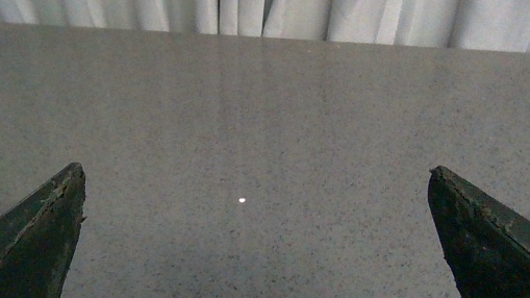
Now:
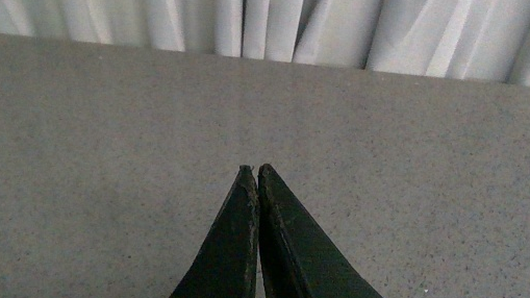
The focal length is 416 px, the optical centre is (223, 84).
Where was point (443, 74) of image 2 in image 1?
[391, 42]
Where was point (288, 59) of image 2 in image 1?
[258, 34]
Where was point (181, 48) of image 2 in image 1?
[166, 28]
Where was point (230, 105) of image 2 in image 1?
[206, 69]
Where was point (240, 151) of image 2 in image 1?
[212, 101]
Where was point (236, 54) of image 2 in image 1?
[214, 32]
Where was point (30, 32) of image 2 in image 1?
[34, 21]
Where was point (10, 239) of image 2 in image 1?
[20, 163]
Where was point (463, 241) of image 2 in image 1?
[390, 155]
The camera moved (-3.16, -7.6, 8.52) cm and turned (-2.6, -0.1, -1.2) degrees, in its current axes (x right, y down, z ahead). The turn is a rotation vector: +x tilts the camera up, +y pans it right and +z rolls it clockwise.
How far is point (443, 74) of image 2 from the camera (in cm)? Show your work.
In image 1: (391, 42)
Lens distortion: small
With the camera's turn undone = (391, 42) rotated by (2.6, 0.1, 1.2) degrees = (394, 26)
Parallax in x = 394 - 443 = -49 px
Pixels from centre = 394 - 223 = 171 px
Depth = (focal length × move right - pixels from centre × move ahead) / parallax = (416 × (-3.16) - 171 × 8.52) / (-49) = (-1314.56 - 1456.92) / (-49) = -2771.48 / (-49) = 56.6 cm
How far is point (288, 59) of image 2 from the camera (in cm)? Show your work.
In image 1: (258, 34)
Lens distortion: small
With the camera's turn undone = (258, 34) rotated by (2.6, 0.1, 1.2) degrees = (260, 15)
Parallax in y = 15 - 59 = -44 px
Pixels from centre = 15 - 84 = -69 px
Depth = (focal length × move down - pixels from centre × move ahead) / parallax = (416 × (-7.6) - (-69) × 8.52) / (-44) = (-3161.6 - (-587.88)) / (-44) = -2573.72 / (-44) = 58.5 cm
